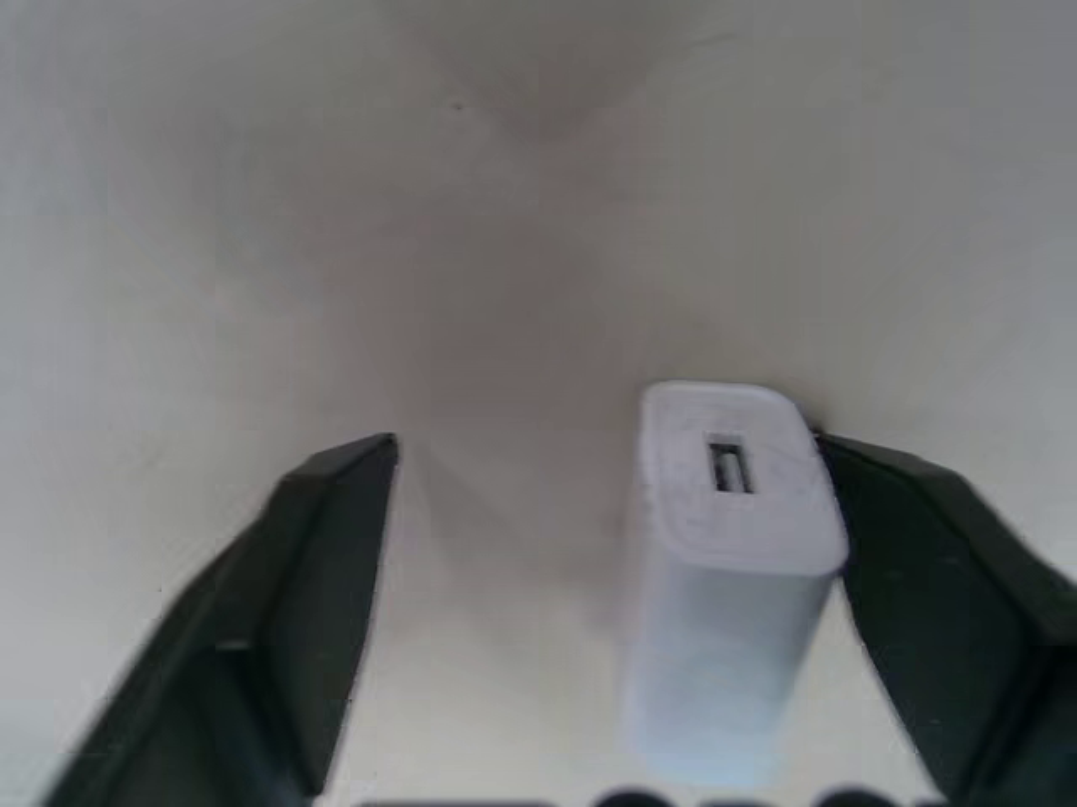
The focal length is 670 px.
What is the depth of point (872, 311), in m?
0.09
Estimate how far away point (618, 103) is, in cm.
7.8
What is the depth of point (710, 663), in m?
0.09
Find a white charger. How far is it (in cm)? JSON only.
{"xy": [729, 570], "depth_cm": 7.4}
